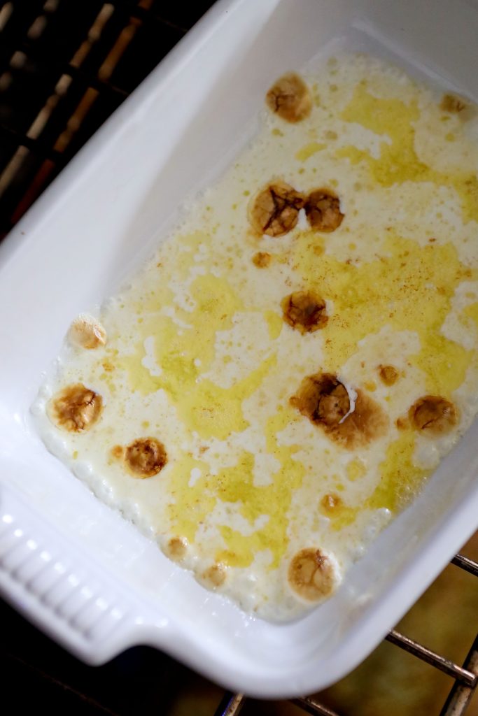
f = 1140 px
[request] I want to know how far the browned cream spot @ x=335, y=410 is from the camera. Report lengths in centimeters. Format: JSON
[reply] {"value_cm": 62.4}
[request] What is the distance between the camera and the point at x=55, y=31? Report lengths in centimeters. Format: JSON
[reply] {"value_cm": 66.2}
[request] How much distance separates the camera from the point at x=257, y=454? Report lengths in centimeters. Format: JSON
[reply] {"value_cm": 62.5}
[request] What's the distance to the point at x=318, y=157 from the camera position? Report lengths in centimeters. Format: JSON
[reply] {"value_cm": 65.3}
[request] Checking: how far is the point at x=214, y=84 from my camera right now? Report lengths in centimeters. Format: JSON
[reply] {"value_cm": 61.4}
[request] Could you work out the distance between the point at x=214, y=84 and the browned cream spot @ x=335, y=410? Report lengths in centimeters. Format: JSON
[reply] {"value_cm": 18.8}
